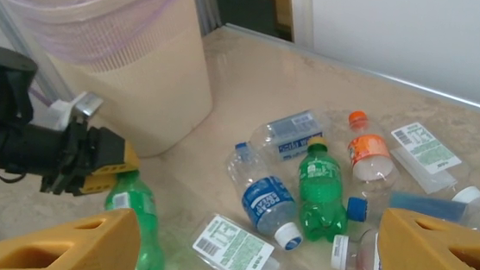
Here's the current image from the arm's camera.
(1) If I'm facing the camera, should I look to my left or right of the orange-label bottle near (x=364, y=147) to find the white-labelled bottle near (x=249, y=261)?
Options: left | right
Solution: right
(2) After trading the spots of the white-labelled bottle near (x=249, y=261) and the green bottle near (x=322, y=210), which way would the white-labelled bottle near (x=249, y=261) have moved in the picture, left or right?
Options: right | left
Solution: right
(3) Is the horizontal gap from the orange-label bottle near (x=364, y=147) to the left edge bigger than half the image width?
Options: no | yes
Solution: yes
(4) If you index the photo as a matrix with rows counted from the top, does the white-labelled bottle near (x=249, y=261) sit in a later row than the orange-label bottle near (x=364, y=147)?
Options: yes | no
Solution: yes
